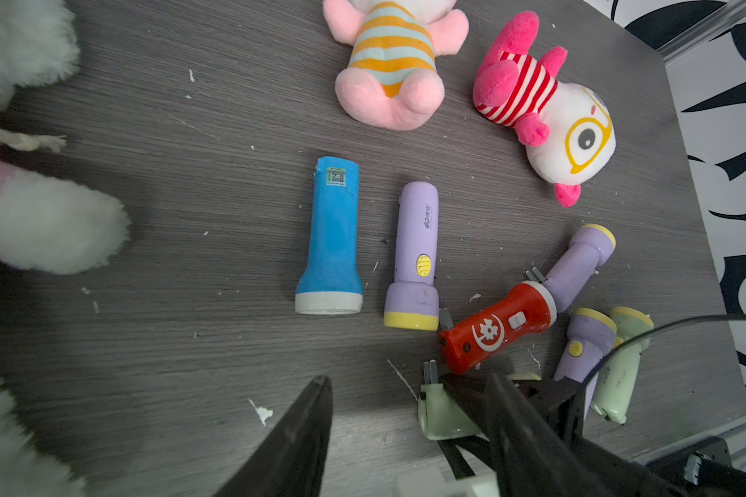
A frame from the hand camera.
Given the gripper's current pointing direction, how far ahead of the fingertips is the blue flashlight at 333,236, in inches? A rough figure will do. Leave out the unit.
5

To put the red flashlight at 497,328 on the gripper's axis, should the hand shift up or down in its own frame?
down

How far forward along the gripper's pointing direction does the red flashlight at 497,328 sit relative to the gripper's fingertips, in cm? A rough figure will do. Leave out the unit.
13

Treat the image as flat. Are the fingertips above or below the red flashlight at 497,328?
below

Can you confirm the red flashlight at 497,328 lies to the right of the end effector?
yes

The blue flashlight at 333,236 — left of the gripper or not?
yes

